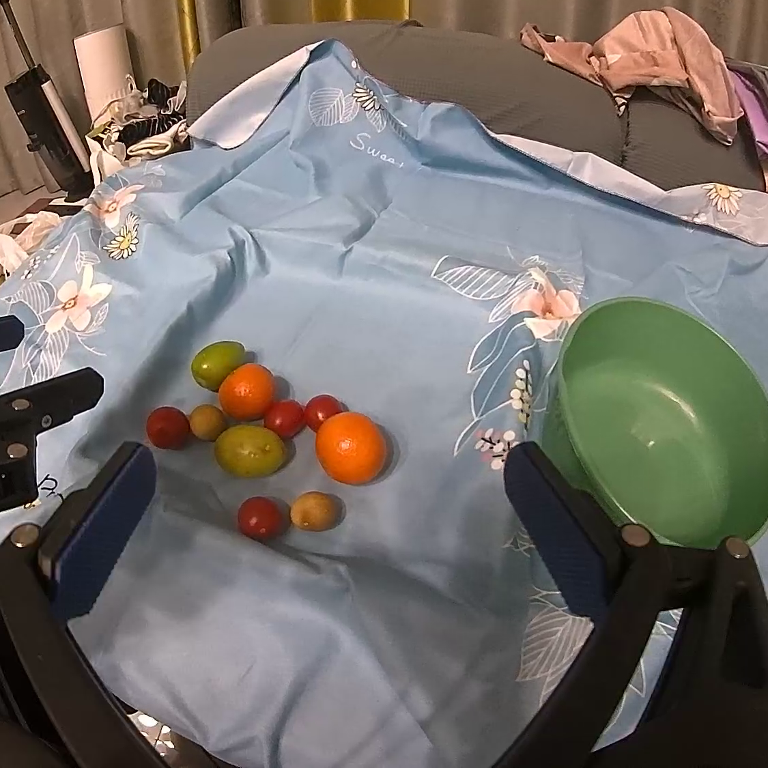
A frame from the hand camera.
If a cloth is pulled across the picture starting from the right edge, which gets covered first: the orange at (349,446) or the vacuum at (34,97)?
The orange

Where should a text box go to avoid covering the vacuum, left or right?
Right

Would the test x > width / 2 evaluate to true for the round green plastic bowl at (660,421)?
Yes

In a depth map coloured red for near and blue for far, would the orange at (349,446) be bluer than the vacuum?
No

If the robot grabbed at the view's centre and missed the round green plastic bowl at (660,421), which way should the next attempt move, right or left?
Right

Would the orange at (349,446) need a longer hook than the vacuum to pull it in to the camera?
No

